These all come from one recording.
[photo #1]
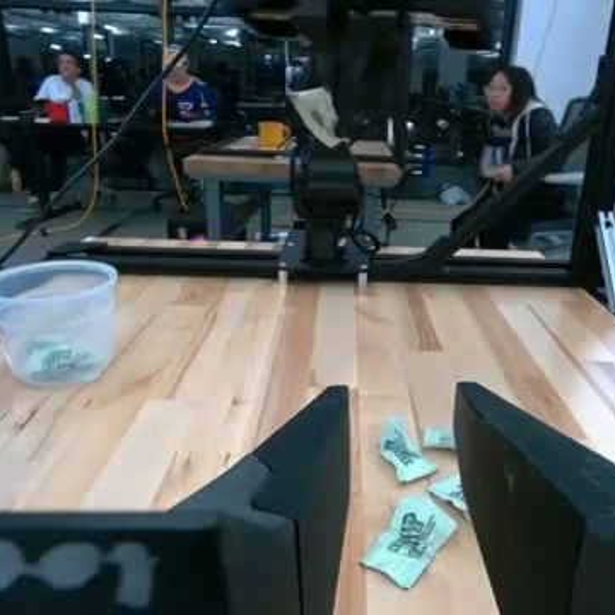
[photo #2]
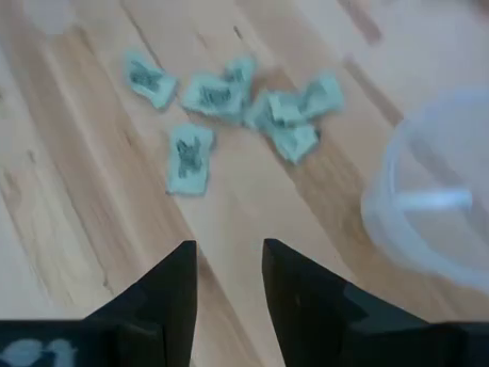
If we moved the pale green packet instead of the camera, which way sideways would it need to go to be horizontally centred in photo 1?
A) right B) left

B) left

